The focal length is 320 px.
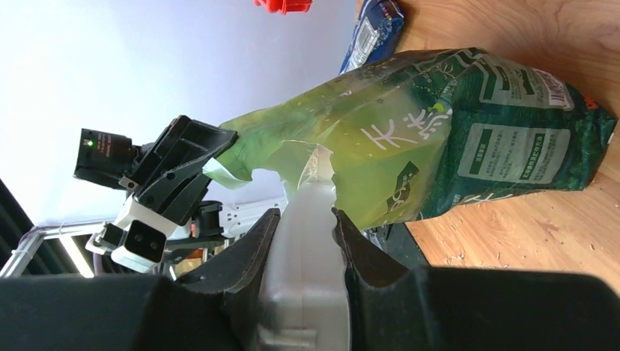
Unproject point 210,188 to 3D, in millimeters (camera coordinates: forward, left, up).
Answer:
(968, 301, -41)

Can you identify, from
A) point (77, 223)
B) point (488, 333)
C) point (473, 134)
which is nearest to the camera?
point (488, 333)

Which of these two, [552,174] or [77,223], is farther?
[77,223]

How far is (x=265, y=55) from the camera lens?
0.784 m

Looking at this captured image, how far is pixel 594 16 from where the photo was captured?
239 millimetres

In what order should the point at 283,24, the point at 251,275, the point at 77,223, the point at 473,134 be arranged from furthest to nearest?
the point at 77,223, the point at 283,24, the point at 473,134, the point at 251,275

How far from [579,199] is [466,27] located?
22.4cm

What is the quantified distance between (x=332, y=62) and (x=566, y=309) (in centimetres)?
85.4

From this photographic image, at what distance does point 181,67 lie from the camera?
0.763m

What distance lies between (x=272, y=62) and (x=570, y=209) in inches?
27.05

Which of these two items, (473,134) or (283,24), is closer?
(473,134)

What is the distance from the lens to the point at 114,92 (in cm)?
76.4

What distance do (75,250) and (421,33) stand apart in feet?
11.677

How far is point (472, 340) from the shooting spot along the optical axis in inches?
1.30

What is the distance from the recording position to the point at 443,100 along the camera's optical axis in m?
0.223

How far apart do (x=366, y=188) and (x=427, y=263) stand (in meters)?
0.368

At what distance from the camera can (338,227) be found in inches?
4.40

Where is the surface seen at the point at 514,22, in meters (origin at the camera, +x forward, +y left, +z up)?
(0.307, -0.196, 0.147)

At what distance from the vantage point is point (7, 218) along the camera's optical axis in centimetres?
223.4

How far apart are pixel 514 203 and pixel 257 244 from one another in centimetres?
32.5

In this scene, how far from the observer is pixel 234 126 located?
0.317 metres

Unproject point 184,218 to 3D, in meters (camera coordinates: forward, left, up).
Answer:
(0.343, 0.135, -0.046)

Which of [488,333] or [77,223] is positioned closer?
[488,333]
